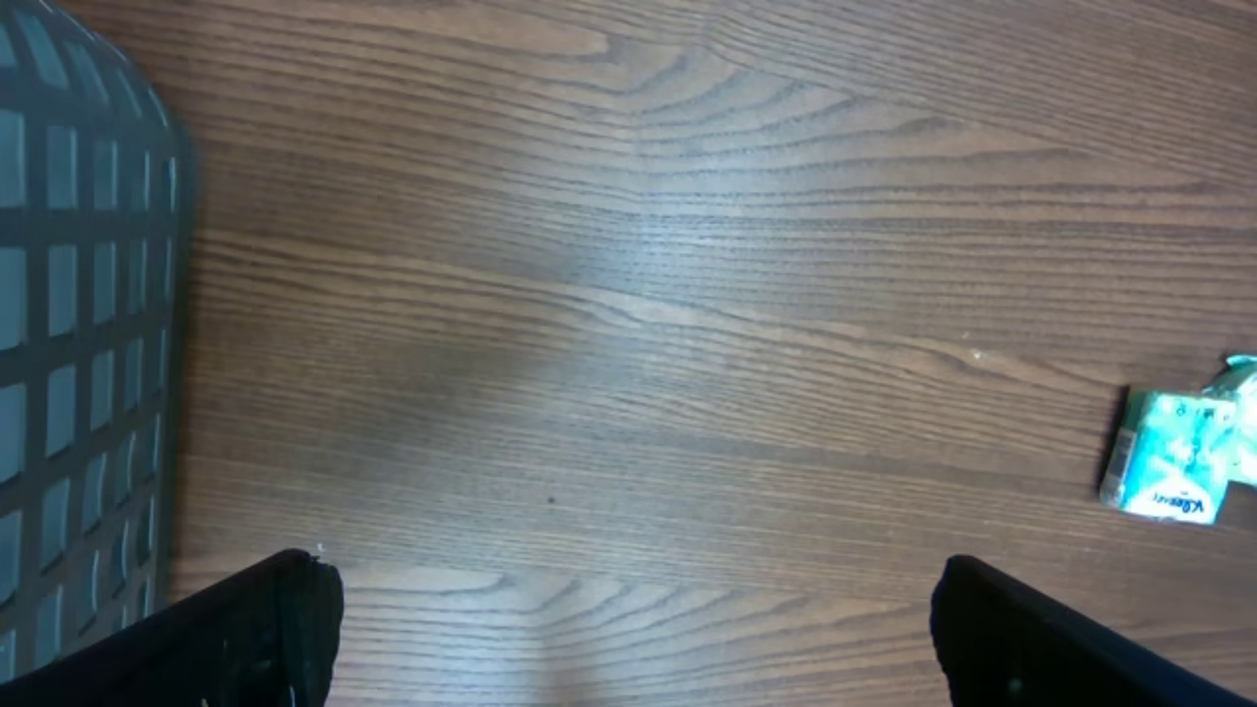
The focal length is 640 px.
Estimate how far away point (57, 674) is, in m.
0.06
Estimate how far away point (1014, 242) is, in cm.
36.1
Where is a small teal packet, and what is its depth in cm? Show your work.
Location: (1167, 474)
Opposite edges: (1156, 517), (1187, 393)
Size in pixels = sqrt((1187 - 1156)^2 + (517 - 393)^2) = 128 px
Actual size: about 7.7 cm
Depth = focal length * actual size / size in pixels = 640 * 7.7 / 128 = 38.5 cm
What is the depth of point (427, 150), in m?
0.30
